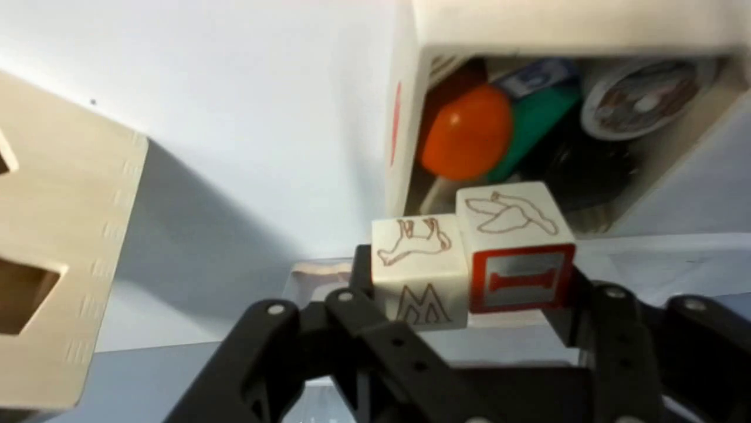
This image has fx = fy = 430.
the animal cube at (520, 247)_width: 3.1 centimeters
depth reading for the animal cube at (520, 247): 12.5 centimeters
